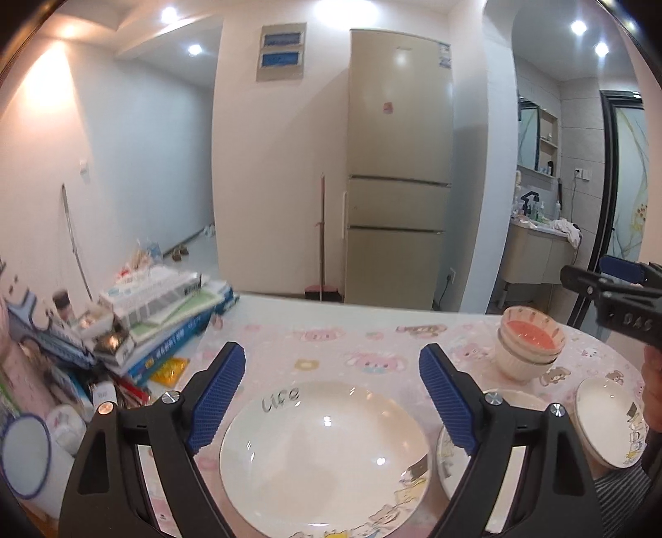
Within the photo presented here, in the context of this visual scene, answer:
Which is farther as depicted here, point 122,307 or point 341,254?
point 341,254

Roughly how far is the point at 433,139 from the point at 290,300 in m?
1.041

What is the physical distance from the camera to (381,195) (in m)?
1.144

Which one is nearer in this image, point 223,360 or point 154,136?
point 223,360

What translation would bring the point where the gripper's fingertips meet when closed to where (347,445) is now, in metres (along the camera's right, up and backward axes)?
(0.020, -0.149, -0.102)

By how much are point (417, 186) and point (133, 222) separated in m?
2.634

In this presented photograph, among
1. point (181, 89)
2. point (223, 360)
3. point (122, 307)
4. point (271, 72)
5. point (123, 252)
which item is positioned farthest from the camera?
point (181, 89)

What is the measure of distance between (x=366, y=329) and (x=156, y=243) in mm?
2849

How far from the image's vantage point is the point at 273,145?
1.480 m

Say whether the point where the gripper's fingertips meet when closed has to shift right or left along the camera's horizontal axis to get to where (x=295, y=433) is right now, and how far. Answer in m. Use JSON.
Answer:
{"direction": "left", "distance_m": 0.038}

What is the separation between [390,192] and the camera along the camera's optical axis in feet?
3.725

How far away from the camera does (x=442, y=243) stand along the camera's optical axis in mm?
1229

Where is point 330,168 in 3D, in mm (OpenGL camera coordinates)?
(5, 694, -1540)

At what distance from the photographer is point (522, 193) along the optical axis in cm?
153.4

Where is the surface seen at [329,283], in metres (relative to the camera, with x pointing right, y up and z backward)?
(-0.001, -0.047, -1.637)

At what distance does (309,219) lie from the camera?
1671 mm

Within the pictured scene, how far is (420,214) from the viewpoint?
117.3cm

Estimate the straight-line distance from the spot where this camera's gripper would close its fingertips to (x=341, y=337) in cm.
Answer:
29.6

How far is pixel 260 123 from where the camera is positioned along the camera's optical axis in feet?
4.655

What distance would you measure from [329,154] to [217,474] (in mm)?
1650

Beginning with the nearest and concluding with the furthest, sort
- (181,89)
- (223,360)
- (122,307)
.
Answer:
(223,360)
(122,307)
(181,89)

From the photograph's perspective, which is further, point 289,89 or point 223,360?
point 289,89

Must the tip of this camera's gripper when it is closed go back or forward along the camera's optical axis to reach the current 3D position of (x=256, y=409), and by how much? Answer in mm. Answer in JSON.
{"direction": "forward", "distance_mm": 119}

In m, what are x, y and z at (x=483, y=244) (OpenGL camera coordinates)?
(0.915, 0.190, -1.305)

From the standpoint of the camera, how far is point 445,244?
1699mm

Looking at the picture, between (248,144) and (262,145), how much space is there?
9.5cm

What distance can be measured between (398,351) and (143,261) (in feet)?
8.877
